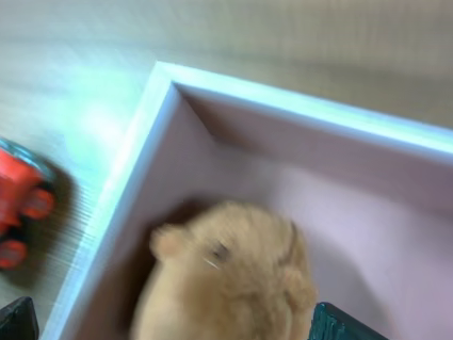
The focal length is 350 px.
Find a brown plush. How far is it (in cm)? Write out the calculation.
Pixel: (227, 303)
Edge pixels: (144, 292), (314, 292)
Span in the image = 314 - 144 = 170 px
Physical span ≈ 7.0 cm
Depth = focal length · physical span / span in the image = 350 · 7.0 / 170 = 14.4 cm
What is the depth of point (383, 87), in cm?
20.8
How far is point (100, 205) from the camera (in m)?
0.254
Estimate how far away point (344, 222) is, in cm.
19.8
